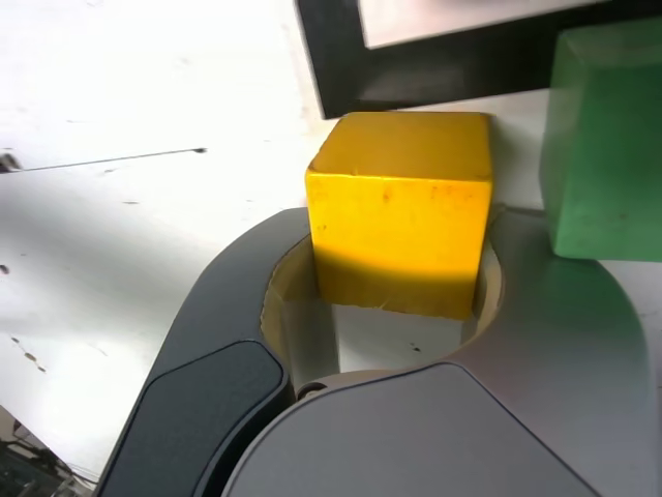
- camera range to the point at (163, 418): 6.5 centimeters
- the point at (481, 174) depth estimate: 8.4 centimeters
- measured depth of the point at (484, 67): 10.7 centimeters
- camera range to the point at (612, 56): 7.4 centimeters
